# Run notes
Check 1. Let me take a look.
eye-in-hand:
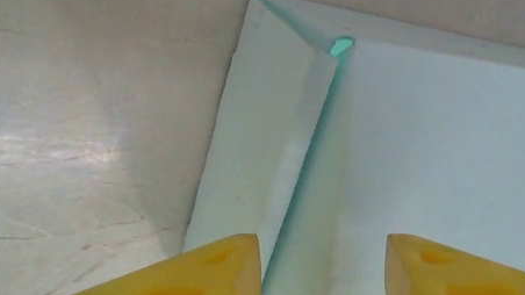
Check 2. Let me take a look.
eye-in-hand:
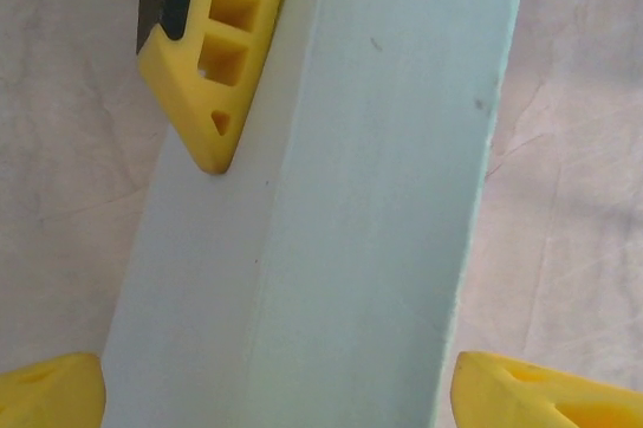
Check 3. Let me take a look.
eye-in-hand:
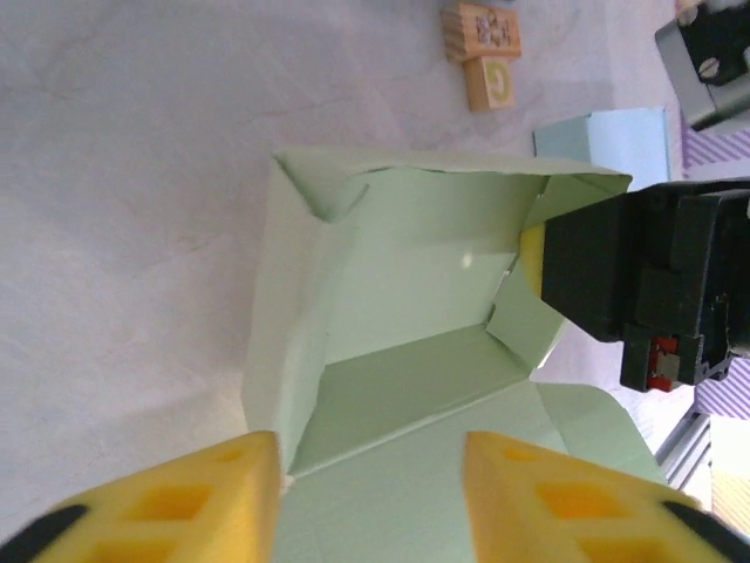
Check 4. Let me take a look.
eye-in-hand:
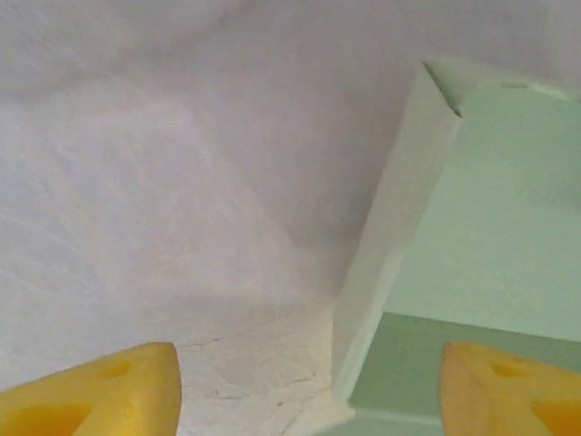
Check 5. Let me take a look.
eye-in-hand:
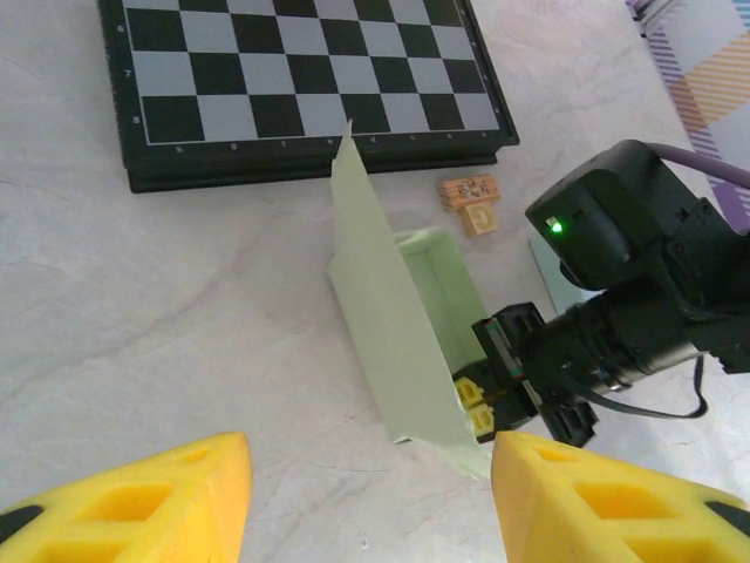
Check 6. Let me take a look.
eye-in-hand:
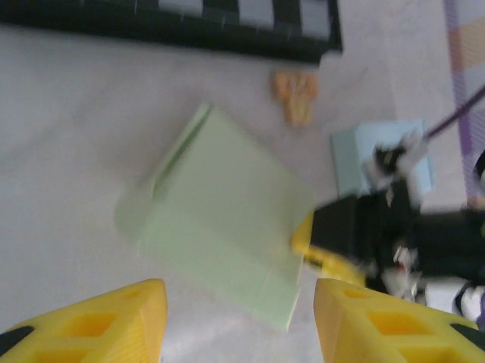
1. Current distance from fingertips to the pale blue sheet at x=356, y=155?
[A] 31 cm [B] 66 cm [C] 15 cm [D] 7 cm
[A] 31 cm
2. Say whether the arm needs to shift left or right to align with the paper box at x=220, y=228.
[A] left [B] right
[A] left
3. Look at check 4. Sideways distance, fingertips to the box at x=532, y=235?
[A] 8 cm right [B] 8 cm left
[A] 8 cm right
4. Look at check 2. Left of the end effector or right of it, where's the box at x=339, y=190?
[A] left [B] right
[B] right
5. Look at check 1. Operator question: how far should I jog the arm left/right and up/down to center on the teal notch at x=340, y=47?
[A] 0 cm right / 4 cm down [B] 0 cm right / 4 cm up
[B] 0 cm right / 4 cm up
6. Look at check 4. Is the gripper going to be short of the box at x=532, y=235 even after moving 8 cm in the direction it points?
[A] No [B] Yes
[B] Yes
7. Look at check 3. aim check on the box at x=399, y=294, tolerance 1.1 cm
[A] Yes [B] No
[B] No
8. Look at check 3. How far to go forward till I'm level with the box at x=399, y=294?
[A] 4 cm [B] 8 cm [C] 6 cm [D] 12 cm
[D] 12 cm
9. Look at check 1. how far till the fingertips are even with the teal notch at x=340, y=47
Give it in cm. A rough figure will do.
2 cm.
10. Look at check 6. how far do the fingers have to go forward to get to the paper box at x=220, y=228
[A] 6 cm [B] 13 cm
[B] 13 cm
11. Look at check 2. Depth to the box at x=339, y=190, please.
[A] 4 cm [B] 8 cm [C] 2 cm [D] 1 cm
[B] 8 cm
